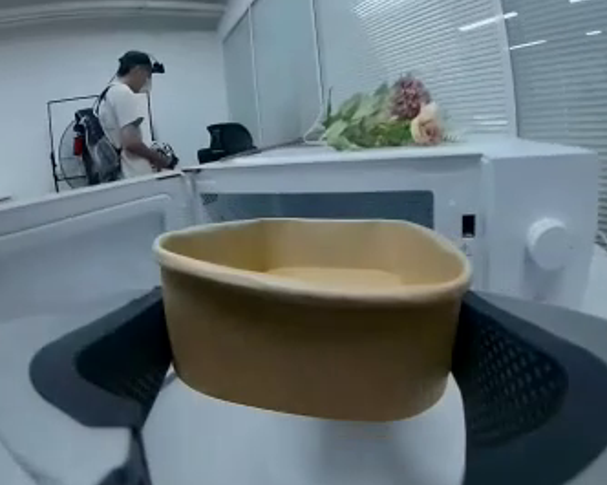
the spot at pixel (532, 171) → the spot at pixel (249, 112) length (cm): 334
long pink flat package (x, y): no long pink flat package visible
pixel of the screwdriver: no screwdriver in this image
